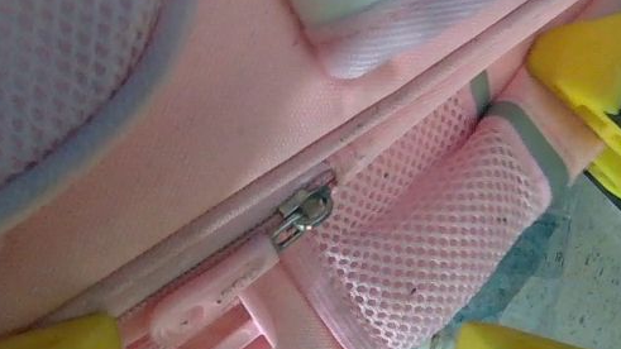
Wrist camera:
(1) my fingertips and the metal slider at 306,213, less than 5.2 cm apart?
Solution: Yes.
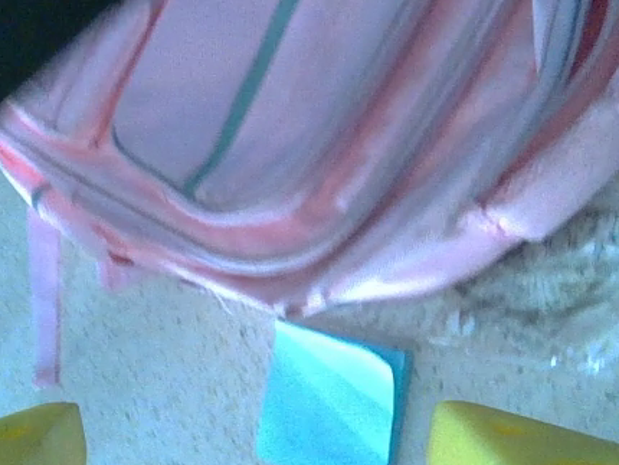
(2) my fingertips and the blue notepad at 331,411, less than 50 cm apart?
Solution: Yes.
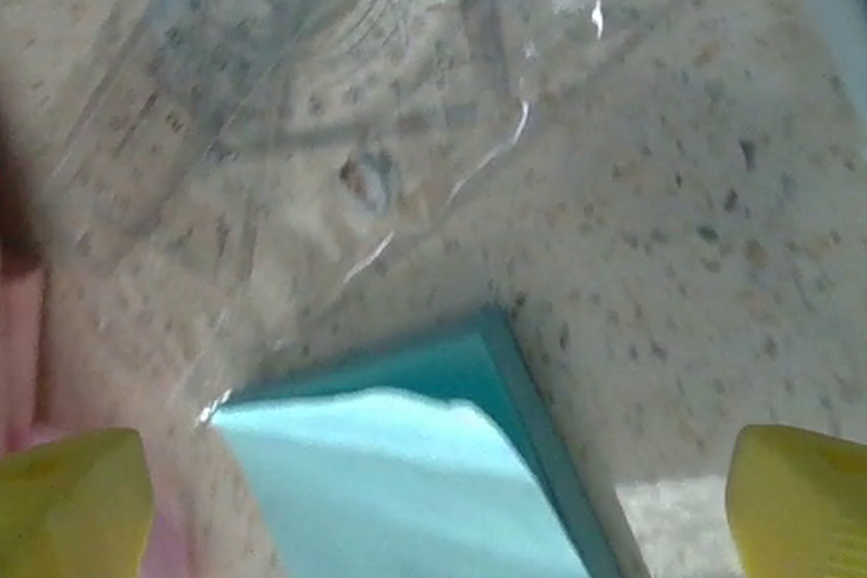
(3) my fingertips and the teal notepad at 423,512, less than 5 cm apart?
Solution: No.
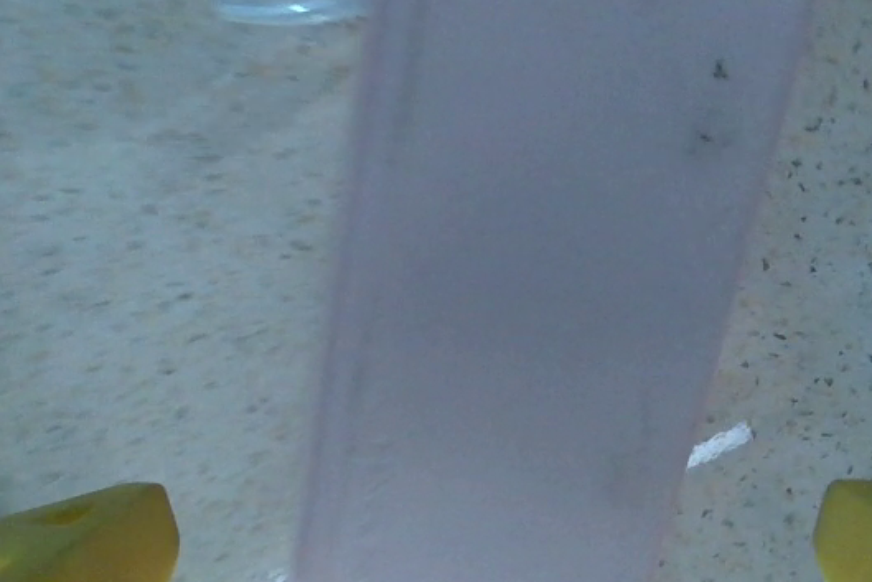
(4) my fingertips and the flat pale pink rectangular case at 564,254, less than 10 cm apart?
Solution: Yes.
